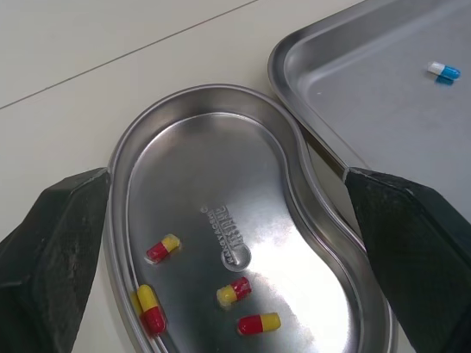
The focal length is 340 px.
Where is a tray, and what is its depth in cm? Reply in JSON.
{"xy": [215, 152], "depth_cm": 19.9}
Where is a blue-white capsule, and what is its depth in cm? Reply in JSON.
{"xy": [439, 69], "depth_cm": 23.2}
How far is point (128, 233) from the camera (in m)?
0.171
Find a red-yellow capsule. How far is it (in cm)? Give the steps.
Position in the image: (153, 318)
Endpoints: (140, 286), (160, 332)
Span in pixels = √((160 - 140)² + (332 - 286)²) = 50 px
Actual span ≈ 2.1 cm
Distance = focal length × actual span / span in pixels = 340 × 2.1 / 50 = 14.3 cm
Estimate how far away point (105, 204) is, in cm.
9.6
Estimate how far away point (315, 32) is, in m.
0.227
